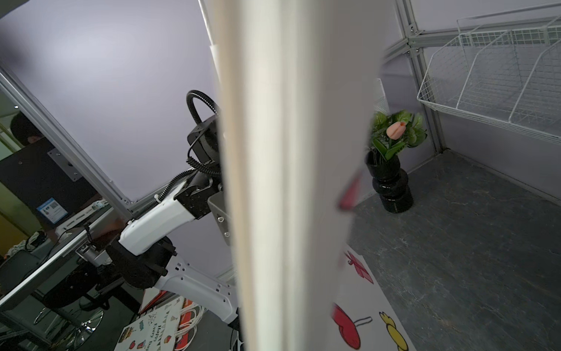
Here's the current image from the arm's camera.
sensor-to-point 55,72 distance (cm) = 63.3
sensor-to-point 467,238 distance (cm) = 61.7
sensor-to-point 6,46 distance (cm) = 59.2
sensor-to-point 545,258 distance (cm) = 51.4
